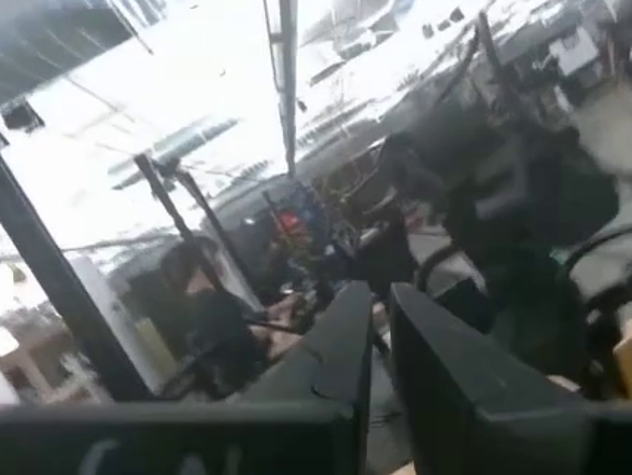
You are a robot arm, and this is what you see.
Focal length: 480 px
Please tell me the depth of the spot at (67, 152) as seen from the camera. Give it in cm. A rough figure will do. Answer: 360 centimeters
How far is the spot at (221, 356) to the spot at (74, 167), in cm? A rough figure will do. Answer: 227 centimeters
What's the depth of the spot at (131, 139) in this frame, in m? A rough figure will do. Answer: 3.75 meters
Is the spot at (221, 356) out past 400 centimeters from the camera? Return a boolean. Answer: false
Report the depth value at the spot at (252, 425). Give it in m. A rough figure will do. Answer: 0.04 meters
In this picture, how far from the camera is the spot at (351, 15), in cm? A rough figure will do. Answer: 402 centimeters
